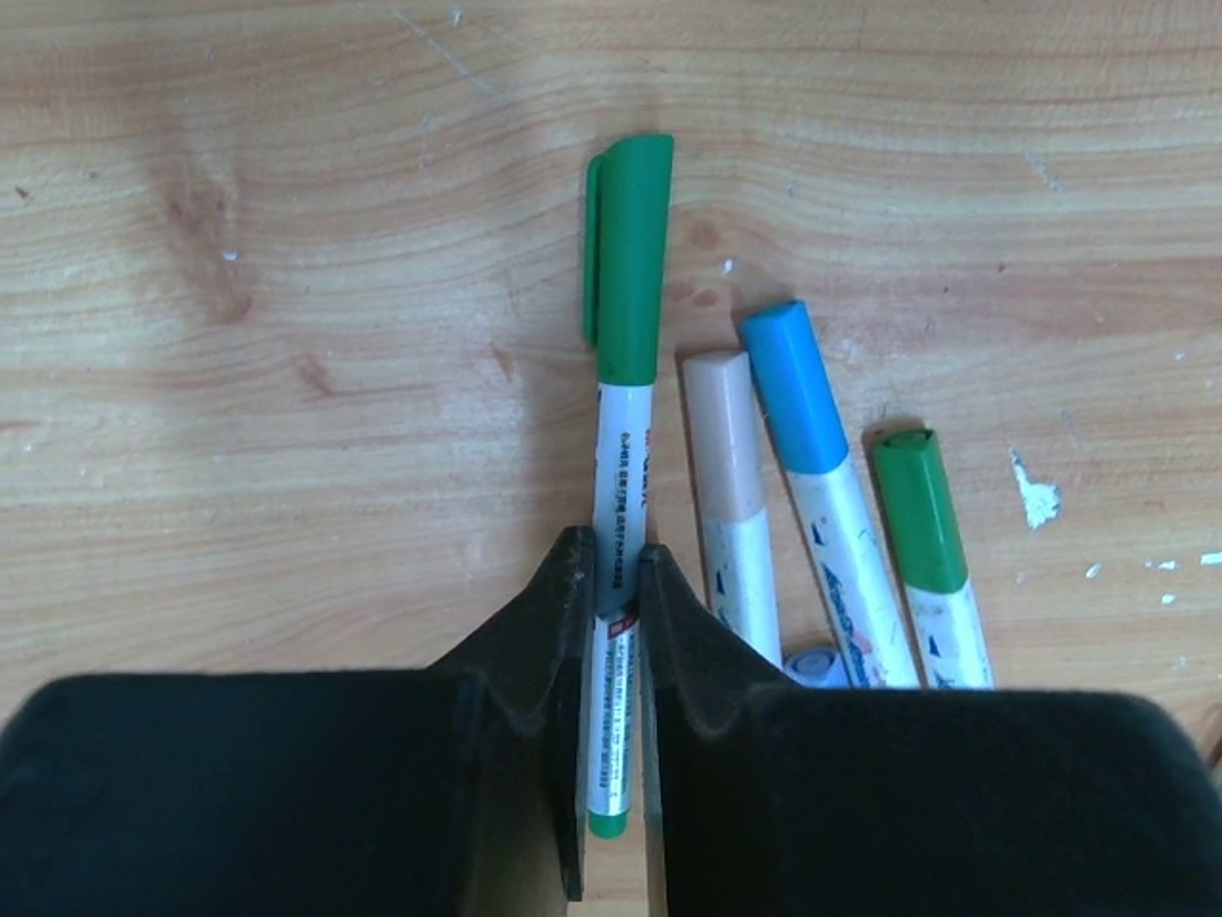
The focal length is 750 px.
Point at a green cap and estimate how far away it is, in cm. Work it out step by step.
Position in the image: (631, 176)
Opposite edges: (613, 382), (632, 138)
Apparent span = √((632 − 613)² + (382 − 138)²) = 245 px
Actual span ≈ 4.0 cm
Distance = focal length × actual span ÷ apparent span = 750 × 4.0 ÷ 245 = 12.2 cm
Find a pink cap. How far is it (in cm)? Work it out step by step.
Position in the image: (718, 396)
Opposite edges: (714, 352), (734, 521)
Apparent span = √((734 − 714)² + (521 − 352)²) = 170 px
Actual span ≈ 3.2 cm
Distance = focal length × actual span ÷ apparent span = 750 × 3.2 ÷ 170 = 14.1 cm
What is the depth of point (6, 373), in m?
0.14
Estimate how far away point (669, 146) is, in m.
0.12
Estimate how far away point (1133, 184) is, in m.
0.13
